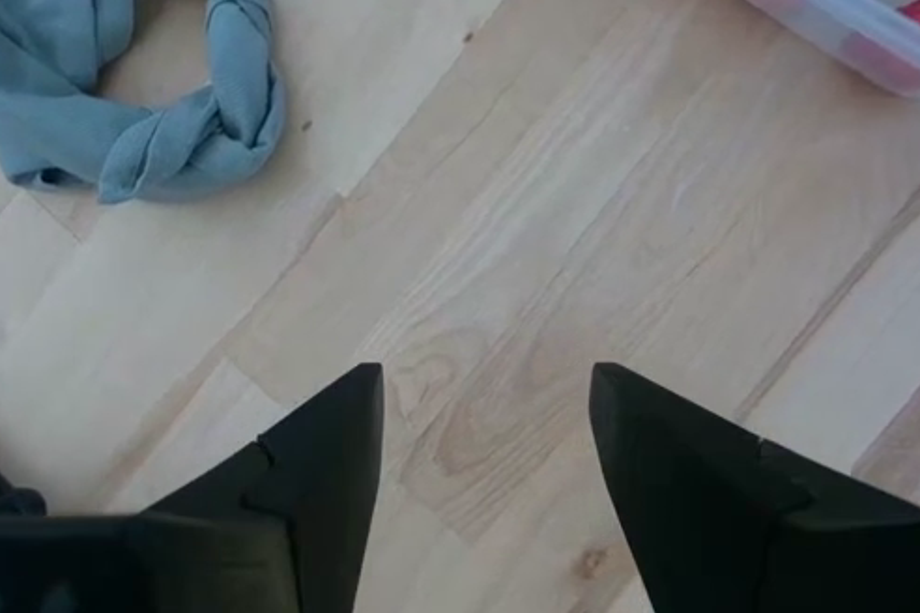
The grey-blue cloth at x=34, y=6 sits 297mm from the gripper's fingertips.
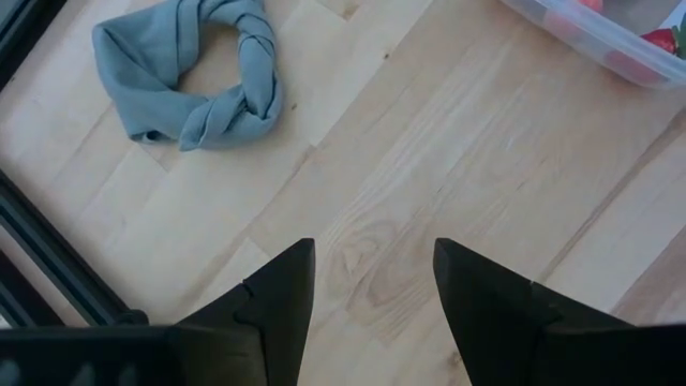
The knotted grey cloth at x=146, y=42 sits 289mm from the gripper's fingertips.
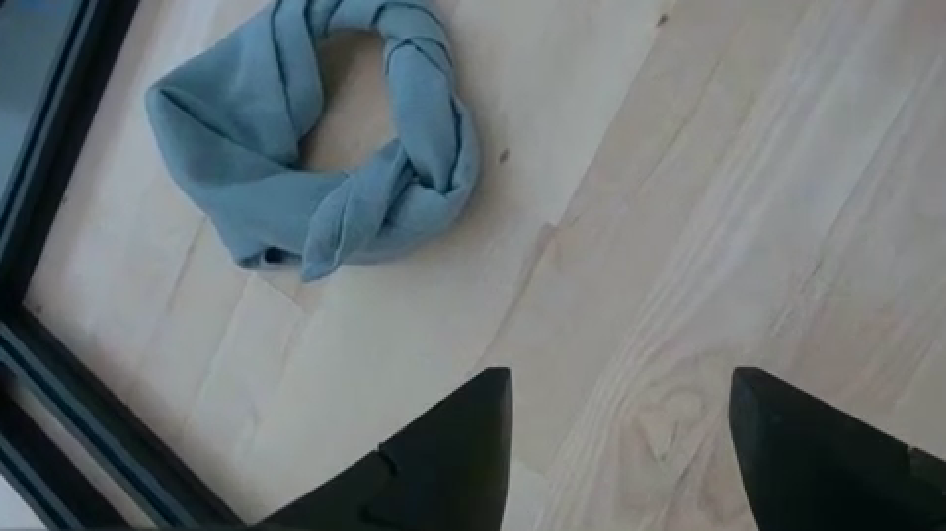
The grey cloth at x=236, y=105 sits 272mm from the gripper's fingertips.
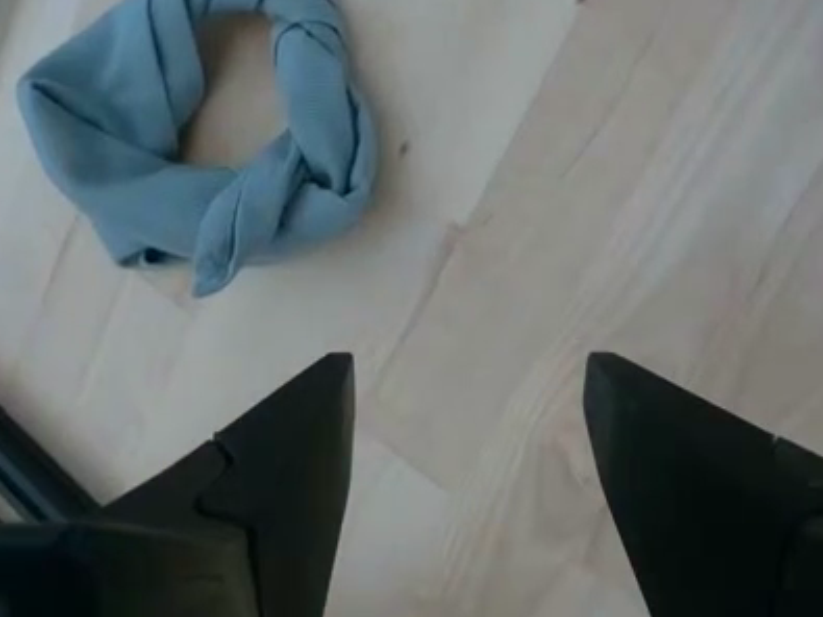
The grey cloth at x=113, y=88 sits 250mm from the gripper's fingertips.
